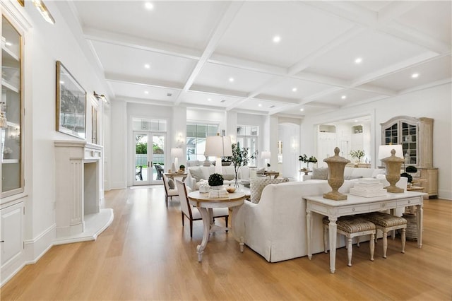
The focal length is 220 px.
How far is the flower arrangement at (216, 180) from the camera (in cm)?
281.6
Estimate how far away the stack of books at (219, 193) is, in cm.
264.6
